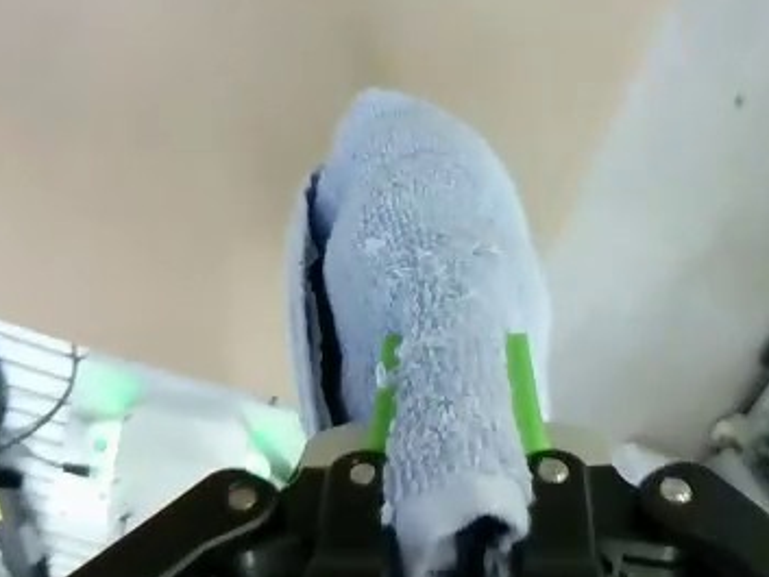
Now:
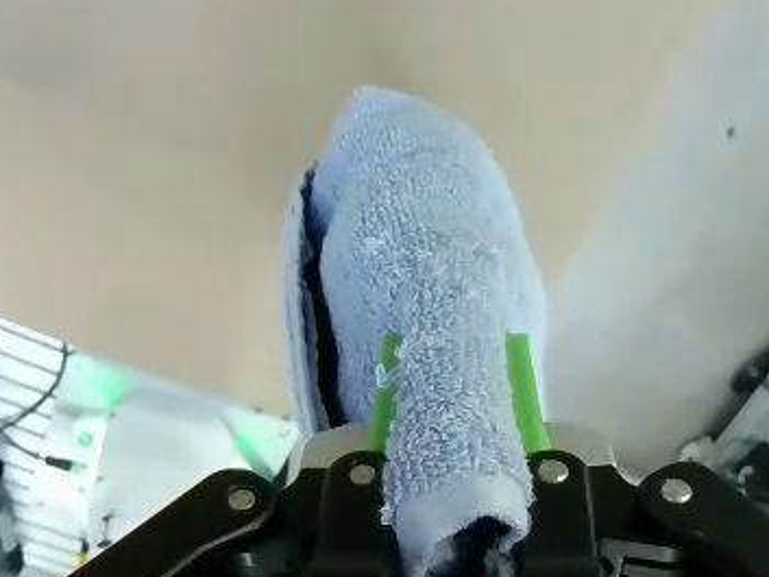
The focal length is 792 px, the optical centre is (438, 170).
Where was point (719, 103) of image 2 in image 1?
[723, 73]
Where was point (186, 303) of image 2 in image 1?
[178, 293]
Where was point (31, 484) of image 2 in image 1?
[52, 494]
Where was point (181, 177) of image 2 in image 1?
[162, 167]
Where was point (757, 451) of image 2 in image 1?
out of view
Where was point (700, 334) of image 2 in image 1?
[723, 307]
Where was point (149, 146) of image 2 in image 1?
[128, 139]
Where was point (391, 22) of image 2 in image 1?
out of view
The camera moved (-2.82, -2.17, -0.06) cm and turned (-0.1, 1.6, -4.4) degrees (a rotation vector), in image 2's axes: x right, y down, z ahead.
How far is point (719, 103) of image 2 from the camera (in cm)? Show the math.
Match in image 1: (723, 73)
Lens distortion: too large to triangulate
Estimated depth ≈ 162.6 cm
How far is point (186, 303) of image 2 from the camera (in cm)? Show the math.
Match in image 1: (178, 293)
Lens distortion: too large to triangulate
Estimated depth ≈ 52.5 cm
